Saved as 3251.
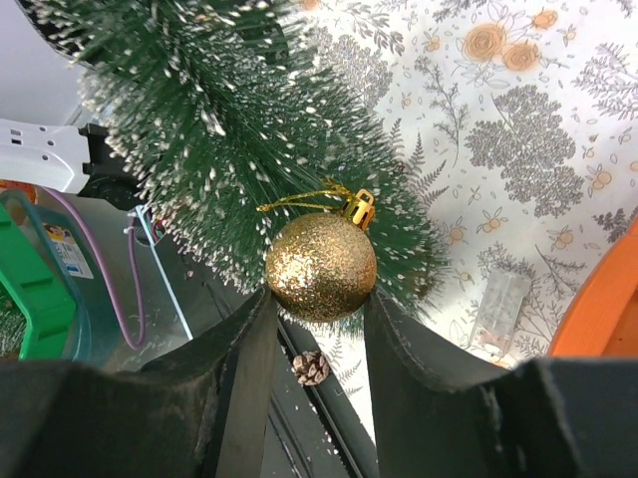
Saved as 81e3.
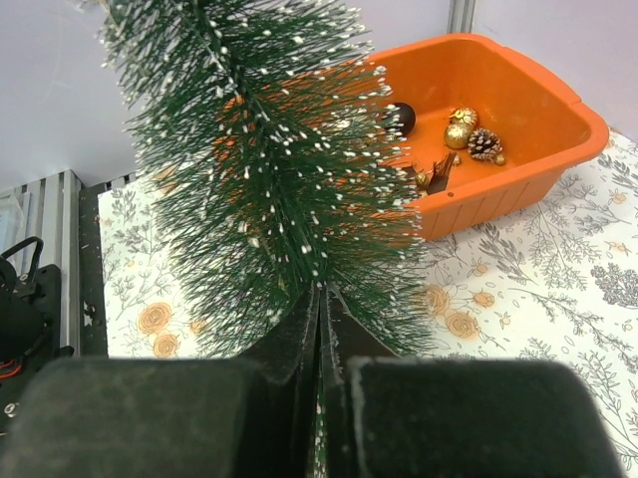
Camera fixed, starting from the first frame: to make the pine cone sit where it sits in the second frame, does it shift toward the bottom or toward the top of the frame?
toward the top
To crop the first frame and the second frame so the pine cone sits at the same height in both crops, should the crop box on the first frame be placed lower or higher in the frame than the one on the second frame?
lower
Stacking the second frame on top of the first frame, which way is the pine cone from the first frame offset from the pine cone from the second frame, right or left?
left
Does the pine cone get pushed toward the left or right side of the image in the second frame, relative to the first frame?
right
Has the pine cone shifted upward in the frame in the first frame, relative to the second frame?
no
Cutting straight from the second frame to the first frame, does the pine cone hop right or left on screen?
left
